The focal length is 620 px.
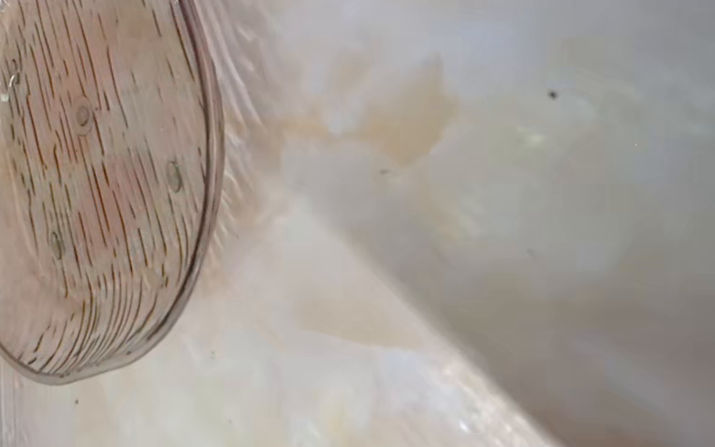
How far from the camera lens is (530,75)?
0.377ft

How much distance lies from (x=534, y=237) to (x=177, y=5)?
0.325 ft

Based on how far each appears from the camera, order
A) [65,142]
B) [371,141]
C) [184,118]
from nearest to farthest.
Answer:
[371,141], [184,118], [65,142]

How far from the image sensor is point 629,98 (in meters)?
0.109

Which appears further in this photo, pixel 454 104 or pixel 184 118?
pixel 184 118

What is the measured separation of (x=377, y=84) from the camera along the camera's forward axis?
0.129 m

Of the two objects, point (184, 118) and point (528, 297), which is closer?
point (528, 297)

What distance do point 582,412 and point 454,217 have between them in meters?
0.035

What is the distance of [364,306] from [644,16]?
0.068 meters

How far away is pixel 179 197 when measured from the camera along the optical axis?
16.2 cm

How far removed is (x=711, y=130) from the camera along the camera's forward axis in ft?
0.344

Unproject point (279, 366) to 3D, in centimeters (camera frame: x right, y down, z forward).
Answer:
(-2.0, 3.1, 15.1)

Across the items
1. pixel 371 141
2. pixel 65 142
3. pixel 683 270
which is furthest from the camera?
pixel 65 142

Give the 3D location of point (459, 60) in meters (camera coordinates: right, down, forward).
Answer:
(0.017, -0.028, 0.120)

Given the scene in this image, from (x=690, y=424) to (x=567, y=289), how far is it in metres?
0.023

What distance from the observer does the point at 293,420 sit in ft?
0.496

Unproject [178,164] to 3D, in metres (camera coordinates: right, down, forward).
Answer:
(-0.048, -0.015, 0.160)

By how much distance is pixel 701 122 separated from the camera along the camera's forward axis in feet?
0.345

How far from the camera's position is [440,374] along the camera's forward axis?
0.131 metres

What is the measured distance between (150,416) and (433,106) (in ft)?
0.390

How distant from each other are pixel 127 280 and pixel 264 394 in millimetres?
54

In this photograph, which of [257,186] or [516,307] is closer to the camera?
[516,307]

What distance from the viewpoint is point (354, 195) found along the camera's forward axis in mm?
135
